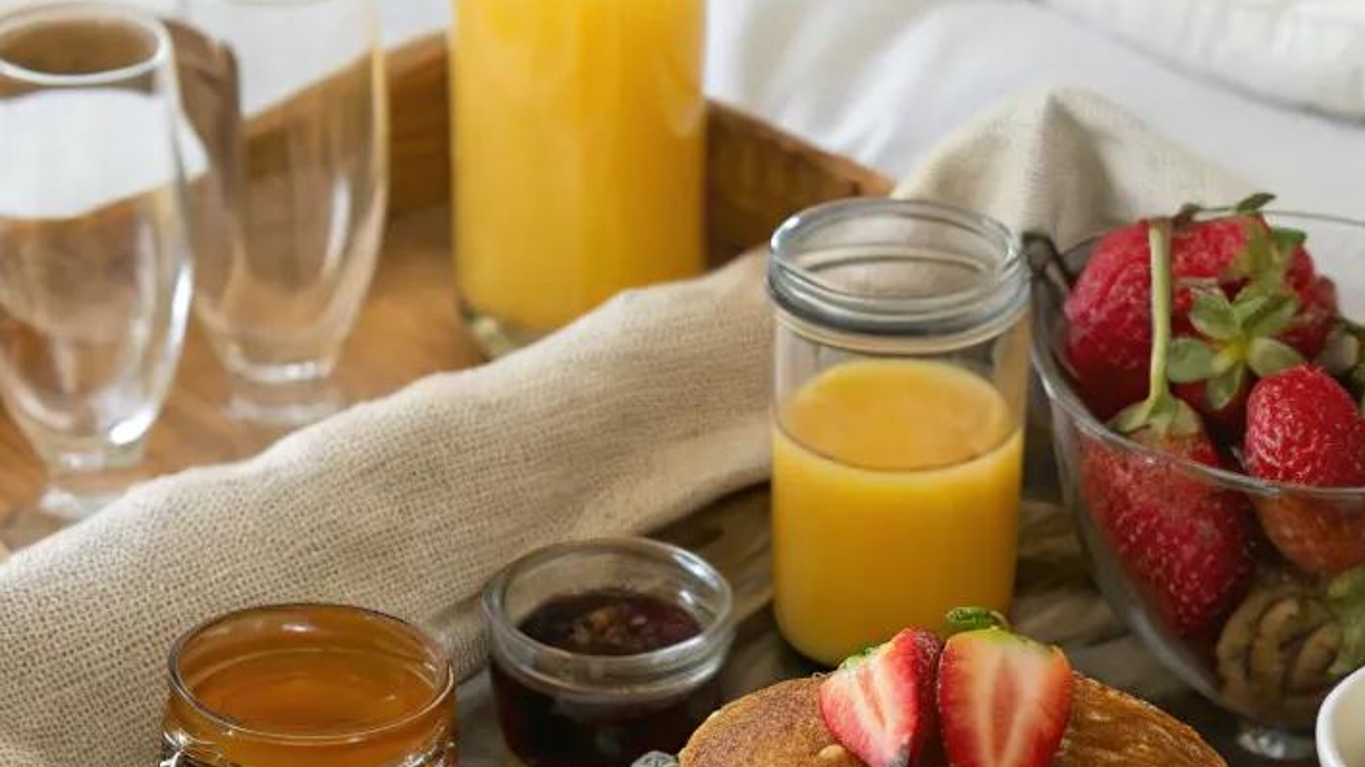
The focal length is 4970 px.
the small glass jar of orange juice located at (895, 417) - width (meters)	0.06
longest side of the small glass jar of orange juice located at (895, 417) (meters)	0.11
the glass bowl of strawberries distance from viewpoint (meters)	1.23
